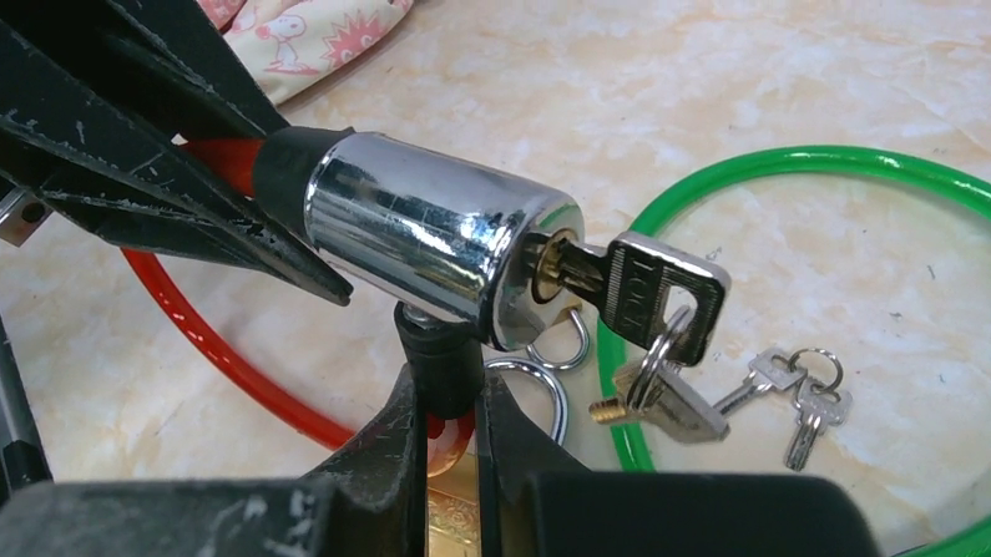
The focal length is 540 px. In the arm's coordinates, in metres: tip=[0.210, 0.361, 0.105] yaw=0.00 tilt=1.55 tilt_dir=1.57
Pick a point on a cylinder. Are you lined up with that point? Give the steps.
Cylinder: pixel (435, 236)
Going straight down, the gripper lands at: (463, 377)
Offset right in the picture: about 0.012 m (measured in the arm's xy plane; from this camera angle, the point appears left of the landing spot)
Offset up in the picture: about -0.023 m (measured in the arm's xy plane; from this camera angle, the point appears above the landing spot)
Picture right, in the arm's axes = (cos(yaw), sin(yaw)) = (cos(0.00), sin(0.00)) = (1.000, 0.000)
Picture up, in the arm's axes = (-sin(yaw), cos(yaw)) = (0.000, 1.000)
Move = offset right * picture right + offset up * picture up = 0.012 * (1.000, 0.000) + (-0.023) * (0.000, 1.000) = (0.012, -0.023) m
Target = tip + move = (0.210, 0.361) + (0.012, -0.023) = (0.222, 0.338) m
Distance to move = sqrt(0.012^2 + (-0.023)^2) = 0.026 m
Lined up (within 0.02 m)? 0.026 >= 0.02, so no
